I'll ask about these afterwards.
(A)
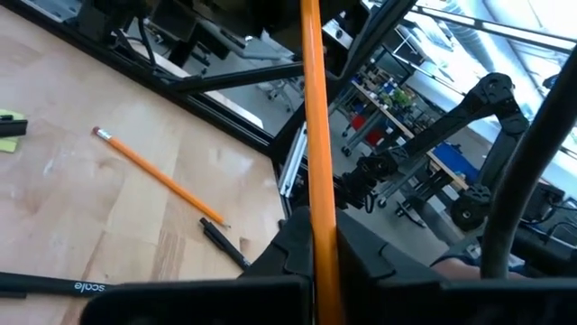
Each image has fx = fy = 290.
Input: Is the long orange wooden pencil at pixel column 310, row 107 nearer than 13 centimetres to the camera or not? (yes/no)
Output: Yes.
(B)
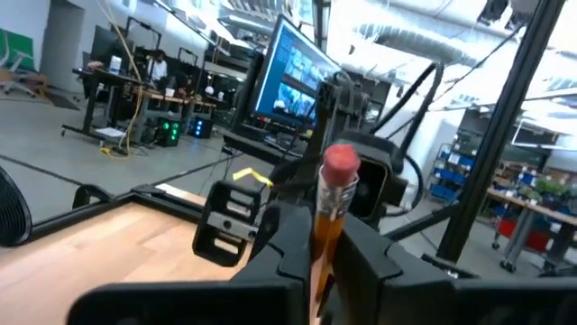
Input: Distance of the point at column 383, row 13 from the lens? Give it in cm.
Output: ~406.8 centimetres.
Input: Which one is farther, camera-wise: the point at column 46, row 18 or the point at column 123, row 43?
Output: The point at column 46, row 18.
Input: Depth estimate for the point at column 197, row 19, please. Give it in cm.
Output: ~508.7 centimetres.
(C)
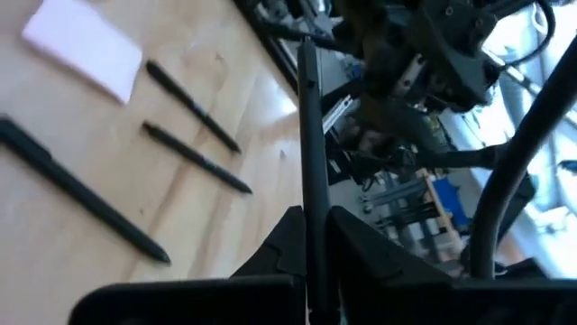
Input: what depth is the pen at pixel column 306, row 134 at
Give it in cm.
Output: ~11.0 centimetres.
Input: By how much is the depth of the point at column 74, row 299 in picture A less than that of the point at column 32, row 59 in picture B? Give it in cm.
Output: 459.3 centimetres.
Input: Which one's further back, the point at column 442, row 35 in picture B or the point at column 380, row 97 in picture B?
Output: The point at column 380, row 97 in picture B.
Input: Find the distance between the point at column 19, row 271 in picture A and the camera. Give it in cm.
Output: ~18.8 centimetres.
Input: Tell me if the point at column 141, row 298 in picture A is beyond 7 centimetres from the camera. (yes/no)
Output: No.
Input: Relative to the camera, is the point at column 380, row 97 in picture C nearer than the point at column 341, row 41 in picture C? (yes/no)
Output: Yes.
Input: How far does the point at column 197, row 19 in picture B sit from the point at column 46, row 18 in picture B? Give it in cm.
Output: ~242.8 centimetres.
